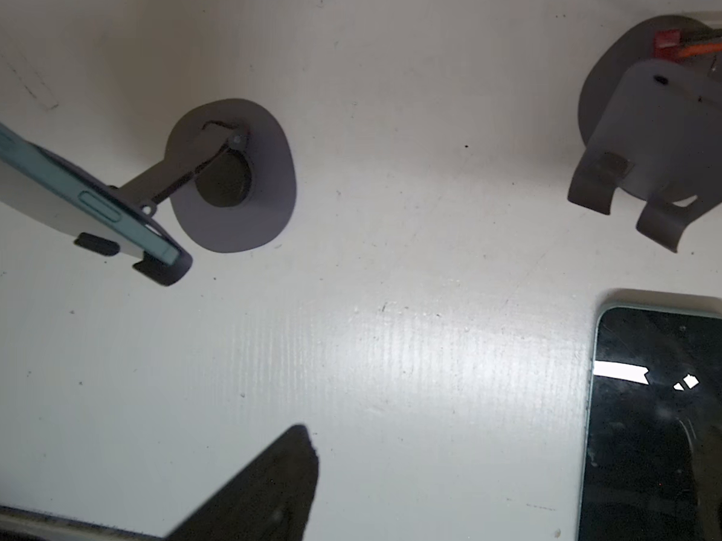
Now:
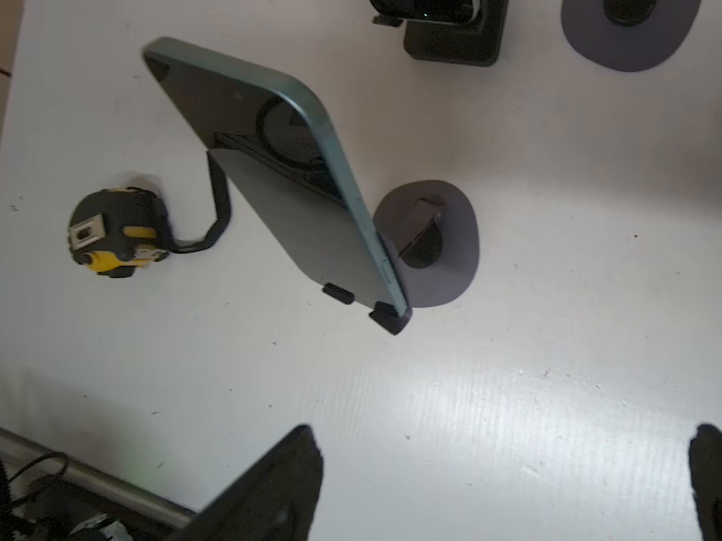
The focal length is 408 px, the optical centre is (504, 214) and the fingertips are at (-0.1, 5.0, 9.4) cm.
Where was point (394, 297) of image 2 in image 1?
[144, 242]
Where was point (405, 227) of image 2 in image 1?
[184, 159]
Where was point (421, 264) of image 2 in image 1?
[229, 202]
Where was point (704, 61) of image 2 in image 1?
out of view
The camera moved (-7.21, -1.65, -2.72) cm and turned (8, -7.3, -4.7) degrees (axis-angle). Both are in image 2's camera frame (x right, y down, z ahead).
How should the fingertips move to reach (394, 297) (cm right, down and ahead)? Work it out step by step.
In image 1: (144, 242)
Lens distortion: small
With the camera's turn undone = (144, 242) rotated by (-8, 7.3, 4.7) degrees = (220, 269)
Shift in x = 220 - 394 = -174 px
Pixels from centre = 220 - 504 = -284 px
Depth = (focal length · move right - pixels from centre · move ahead) / shift = (408 · (-7.21) - (-284) · (-2.72)) / (-174) = (-2941.68 - 772.48) / (-174) = -3714.16 / (-174) = 21.3 cm
Right of the camera ≈ -5.8 cm
Down from the camera ≈ 4.1 cm
Offset = (right, down, depth) - fingertips = (-5.8, 4.1, 21.3) - (-0.1, 5.0, 9.4) = (-5.7, -0.9, 11.9) cm
Between the fingers? no
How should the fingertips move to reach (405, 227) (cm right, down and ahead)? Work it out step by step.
In image 1: (184, 159)
Lens distortion: small
With the camera's turn undone = (184, 159) rotated by (-8, 7.3, 4.7) degrees = (267, 197)
Shift in x = 267 - 405 = -138 px
Pixels from centre = 267 - 504 = -237 px
Depth = (focal length · move right - pixels from centre · move ahead) / shift = (408 · (-7.21) - (-237) · (-2.72)) / (-138) = (-2941.68 - 644.64) / (-138) = -3586.32 / (-138) = 26.0 cm
Right of the camera = (x - centre x) · depth / focal length = (405 - 504) · 26.0 / 408 = -6.3 cm
Down from the camera = (y - centre y) · depth / focal length = (227 - 214) · 26.0 / 408 = 0.8 cm
Offset = (right, down, depth) - fingertips = (-6.3, 0.8, 26.0) - (-0.1, 5.0, 9.4) = (-6.2, -4.2, 16.6) cm
Between the fingers? no
